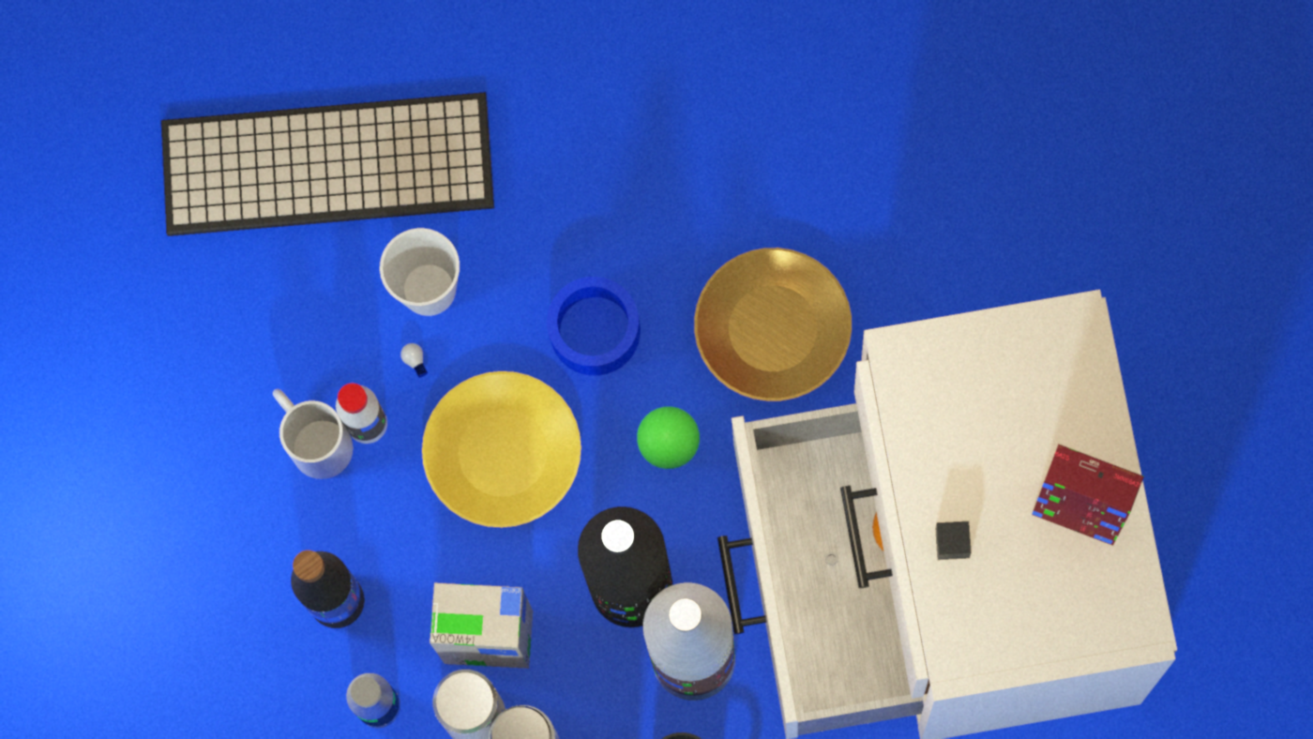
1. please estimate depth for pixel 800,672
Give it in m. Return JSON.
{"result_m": 3.67}
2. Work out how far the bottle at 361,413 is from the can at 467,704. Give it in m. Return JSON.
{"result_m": 0.33}
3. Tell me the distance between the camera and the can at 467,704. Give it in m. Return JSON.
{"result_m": 3.57}
